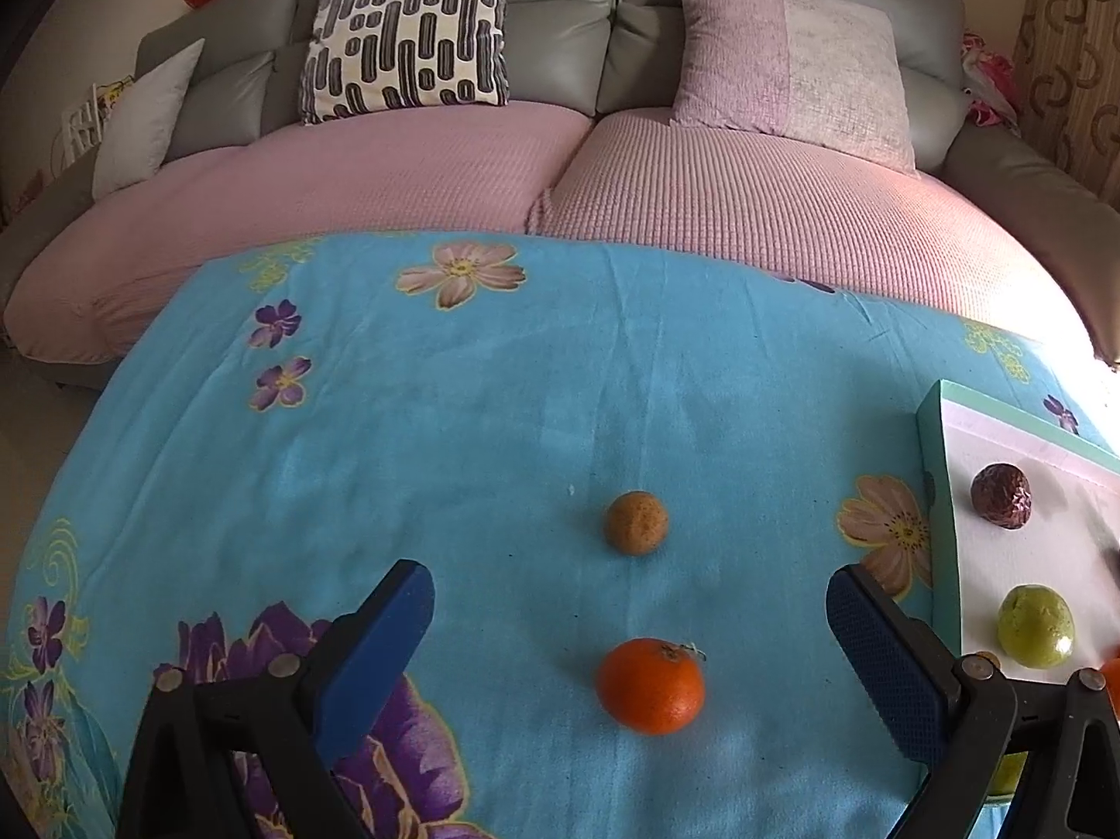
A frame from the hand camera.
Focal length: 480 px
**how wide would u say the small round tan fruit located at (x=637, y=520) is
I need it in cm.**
about 2.6 cm

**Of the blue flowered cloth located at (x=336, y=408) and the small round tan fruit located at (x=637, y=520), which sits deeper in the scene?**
the blue flowered cloth

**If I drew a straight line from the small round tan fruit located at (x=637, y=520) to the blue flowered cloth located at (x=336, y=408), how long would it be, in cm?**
about 16.8 cm

